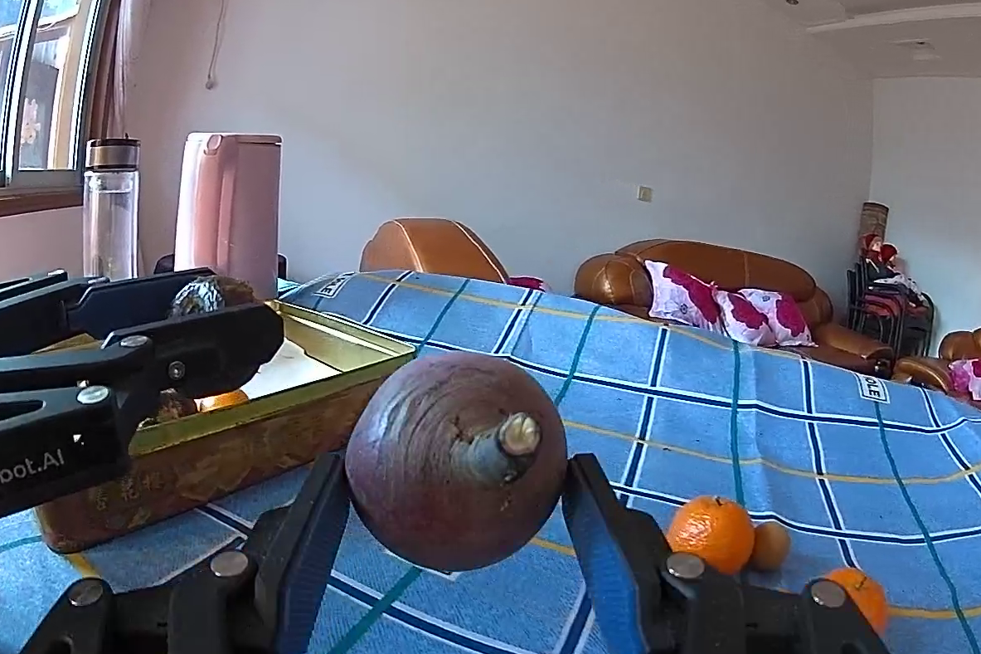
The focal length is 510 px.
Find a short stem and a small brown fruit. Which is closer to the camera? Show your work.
Short stem: at (504, 446), depth ≈ 9.0 cm
Small brown fruit: at (771, 545), depth ≈ 20.7 cm
Depths: 9.0 < 20.7
Answer: short stem
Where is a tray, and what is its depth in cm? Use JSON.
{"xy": [246, 449], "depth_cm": 26.0}
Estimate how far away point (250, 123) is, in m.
2.324
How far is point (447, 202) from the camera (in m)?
2.659
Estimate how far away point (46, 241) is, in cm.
144.5
